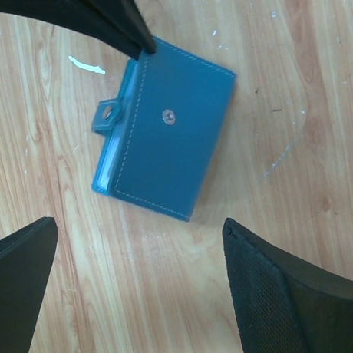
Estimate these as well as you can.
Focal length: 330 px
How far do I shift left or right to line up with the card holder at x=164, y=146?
Something like 0.015 m right.

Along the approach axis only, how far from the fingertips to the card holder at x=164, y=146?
Roughly 0.056 m.

